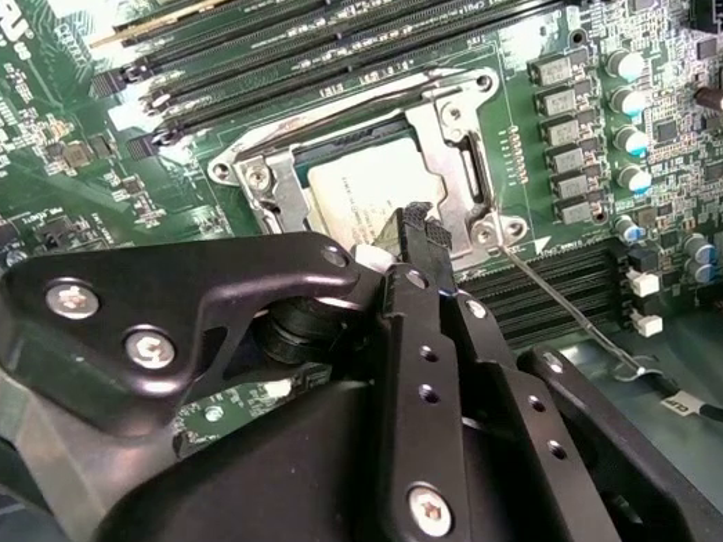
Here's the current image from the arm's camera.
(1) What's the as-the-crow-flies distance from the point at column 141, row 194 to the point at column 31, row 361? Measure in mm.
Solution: About 138 mm
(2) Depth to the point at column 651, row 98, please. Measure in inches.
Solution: About 7.2 in
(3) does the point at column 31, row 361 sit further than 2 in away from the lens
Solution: Yes
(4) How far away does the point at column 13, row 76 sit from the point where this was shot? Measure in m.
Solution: About 0.175 m
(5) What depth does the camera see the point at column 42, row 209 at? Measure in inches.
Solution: About 7.8 in
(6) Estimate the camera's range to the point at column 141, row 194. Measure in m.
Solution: About 0.195 m
